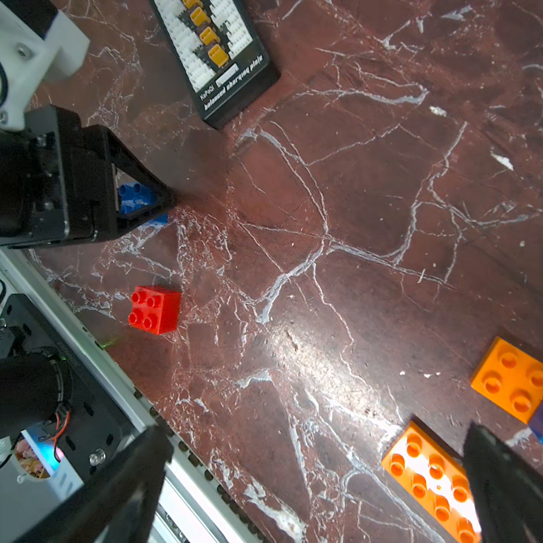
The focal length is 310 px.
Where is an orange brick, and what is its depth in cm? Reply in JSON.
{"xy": [512, 378], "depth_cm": 17.1}
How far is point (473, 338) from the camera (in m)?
0.187
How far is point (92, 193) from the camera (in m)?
0.178
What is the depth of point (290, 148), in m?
0.230
